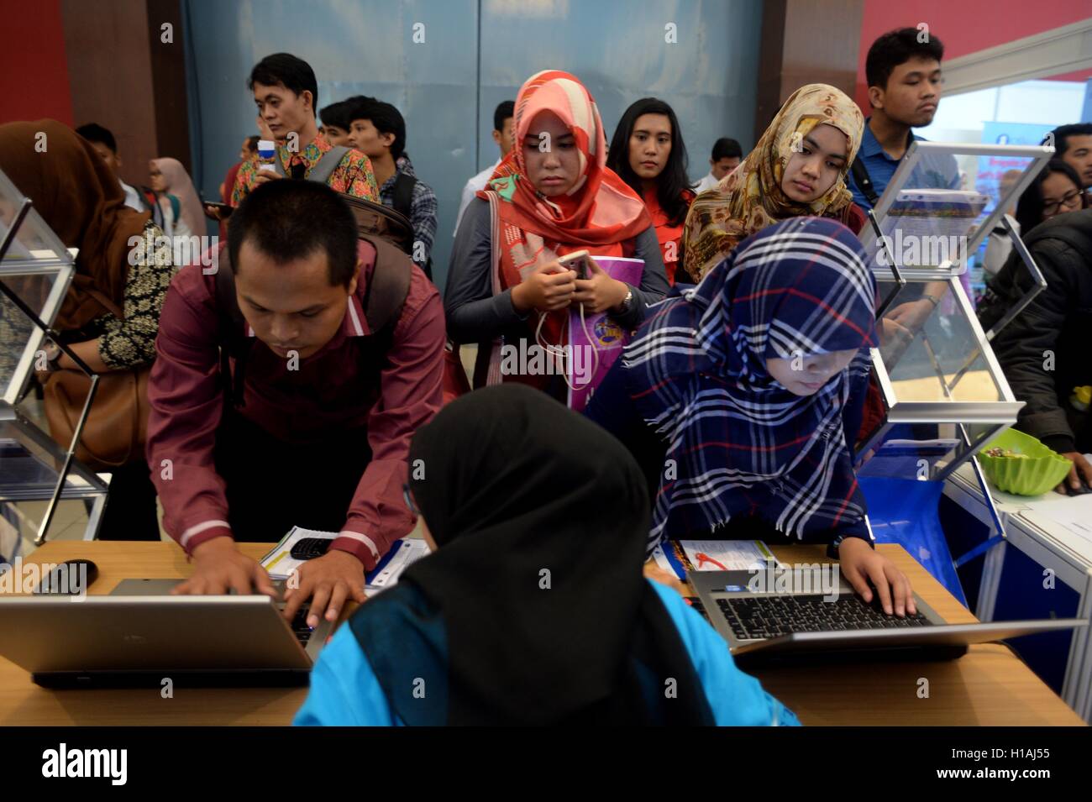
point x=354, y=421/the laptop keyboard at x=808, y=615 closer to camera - the laptop keyboard at x=808, y=615
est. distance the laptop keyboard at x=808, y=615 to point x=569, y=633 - 0.5 m
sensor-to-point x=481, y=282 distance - 1.7 m
